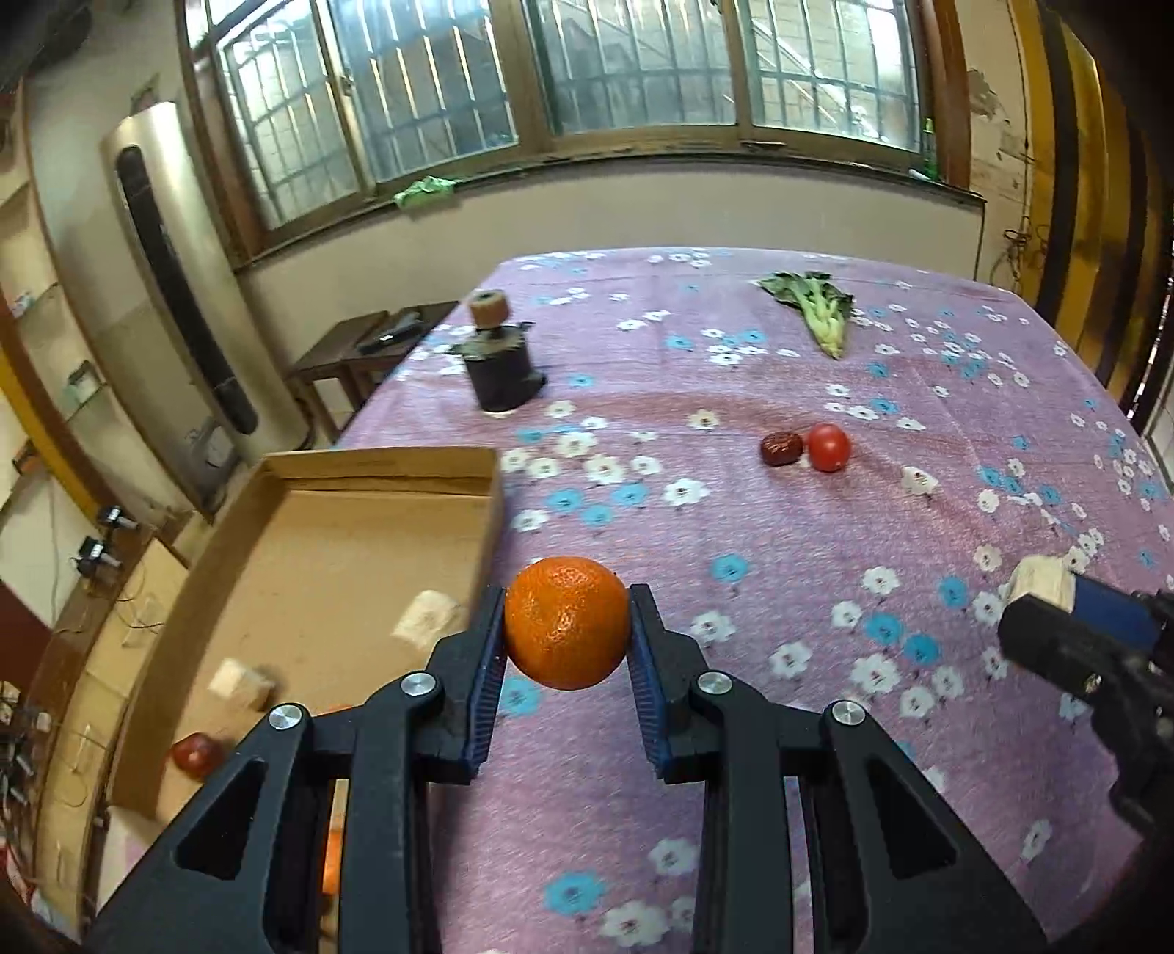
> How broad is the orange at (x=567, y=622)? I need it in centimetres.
3.0 centimetres.
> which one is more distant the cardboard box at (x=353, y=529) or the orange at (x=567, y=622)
The cardboard box.
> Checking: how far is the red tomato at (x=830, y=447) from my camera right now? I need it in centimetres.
24.8 centimetres.
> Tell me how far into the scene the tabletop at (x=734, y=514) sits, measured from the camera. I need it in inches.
10.0 inches.
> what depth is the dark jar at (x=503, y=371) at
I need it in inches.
13.8 inches.
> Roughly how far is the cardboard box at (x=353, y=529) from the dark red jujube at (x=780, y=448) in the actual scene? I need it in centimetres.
28.8 centimetres.
